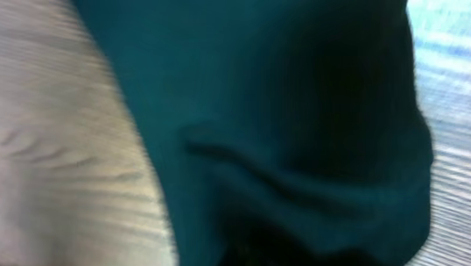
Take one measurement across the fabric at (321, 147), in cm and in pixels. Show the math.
Actual size: about 18.3 cm
Endpoints: (149, 154), (430, 143)
Size in pixels = sqrt((430 - 149)^2 + (154 - 143)^2) = 281 px
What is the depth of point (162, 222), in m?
0.236
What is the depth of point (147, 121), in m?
0.206
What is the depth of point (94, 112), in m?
0.225
